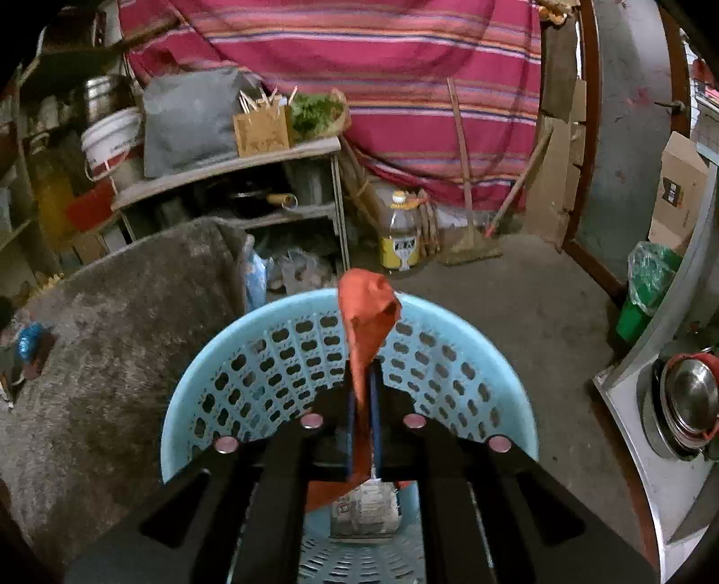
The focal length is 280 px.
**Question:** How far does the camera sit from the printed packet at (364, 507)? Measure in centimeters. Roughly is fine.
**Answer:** 25 cm

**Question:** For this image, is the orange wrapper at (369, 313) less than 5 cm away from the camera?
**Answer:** no

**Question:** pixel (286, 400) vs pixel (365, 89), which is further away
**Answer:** pixel (365, 89)

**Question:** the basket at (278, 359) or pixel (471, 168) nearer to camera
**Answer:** the basket at (278, 359)

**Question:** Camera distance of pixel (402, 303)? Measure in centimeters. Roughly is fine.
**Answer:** 23 cm

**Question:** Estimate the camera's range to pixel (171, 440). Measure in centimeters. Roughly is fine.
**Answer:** 13 cm

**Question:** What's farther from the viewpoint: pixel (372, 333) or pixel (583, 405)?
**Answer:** pixel (583, 405)

